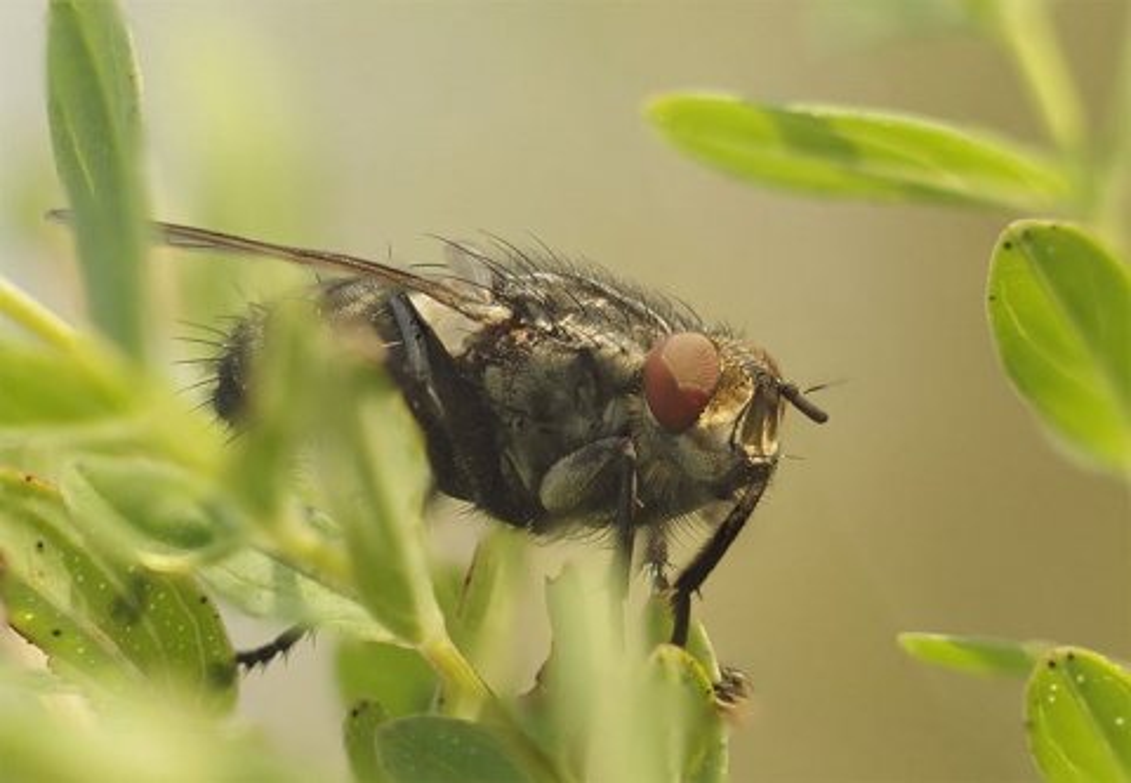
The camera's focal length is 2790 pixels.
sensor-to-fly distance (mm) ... 46
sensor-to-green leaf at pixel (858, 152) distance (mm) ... 38
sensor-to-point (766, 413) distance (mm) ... 45
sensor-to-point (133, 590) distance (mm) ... 31
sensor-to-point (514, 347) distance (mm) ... 46
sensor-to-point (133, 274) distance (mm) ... 27
